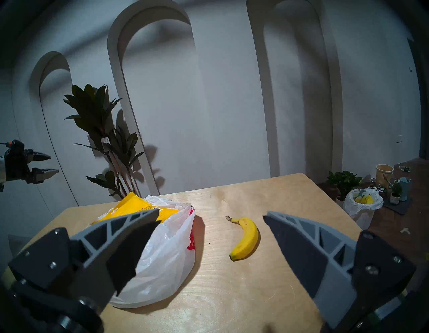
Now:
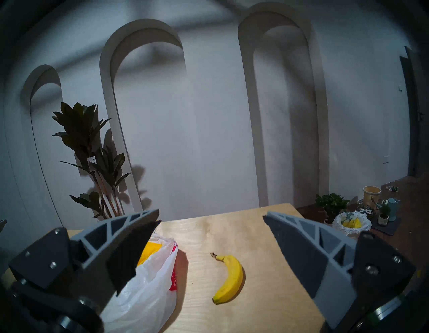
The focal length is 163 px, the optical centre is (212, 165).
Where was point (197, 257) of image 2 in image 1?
[213, 221]
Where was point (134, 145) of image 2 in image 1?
[146, 125]
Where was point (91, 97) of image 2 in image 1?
[101, 79]
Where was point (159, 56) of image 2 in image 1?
[167, 34]
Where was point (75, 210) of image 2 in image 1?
[90, 189]
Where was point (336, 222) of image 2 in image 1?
[348, 198]
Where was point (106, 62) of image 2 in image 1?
[114, 43]
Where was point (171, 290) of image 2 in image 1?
[189, 249]
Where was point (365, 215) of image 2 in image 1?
[377, 192]
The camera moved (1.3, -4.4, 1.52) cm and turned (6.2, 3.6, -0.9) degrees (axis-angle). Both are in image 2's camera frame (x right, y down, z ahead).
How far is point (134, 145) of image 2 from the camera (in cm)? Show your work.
Match in image 1: (146, 125)
Lens distortion: small
Without the rotation = (146, 125) rotated by (-6.2, -3.6, 0.9) degrees = (136, 141)
Parallax in y = 141 − 145 = -4 px, too small to triangulate
Estimated depth ≈ 168.4 cm
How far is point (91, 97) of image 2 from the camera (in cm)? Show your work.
Match in image 1: (101, 79)
Lens distortion: too large to triangulate
Estimated depth ≈ 137.0 cm
